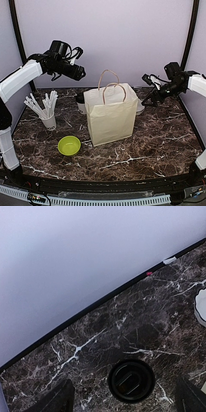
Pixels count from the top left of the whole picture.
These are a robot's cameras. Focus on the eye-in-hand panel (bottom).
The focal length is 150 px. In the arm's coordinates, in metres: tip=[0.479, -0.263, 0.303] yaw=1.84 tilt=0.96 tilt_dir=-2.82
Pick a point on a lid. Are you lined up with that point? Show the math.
Lid: pixel (131, 381)
Where the gripper would land if lowered vertically: (132, 388)
Gap right in the picture ≈ -0.002 m
Gap up in the picture ≈ 0.014 m
Picture right, in the arm's axes = (cos(yaw), sin(yaw)) = (cos(1.84), sin(1.84)) = (-0.266, 0.964)
Picture up, in the arm's axes = (-sin(yaw), cos(yaw)) = (-0.964, -0.266)
Move = gap right × picture right + gap up × picture up = -0.002 × (-0.266, 0.964) + 0.014 × (-0.964, -0.266) = (-0.013, -0.006) m
Goal = tip + move = (0.479, -0.263) + (-0.013, -0.006) = (0.466, -0.269) m
Distance to move = √((-0.013)² + (-0.006)²) = 0.014 m
Lined up (within 0.02 m)? 0.014 < 0.02, so yes
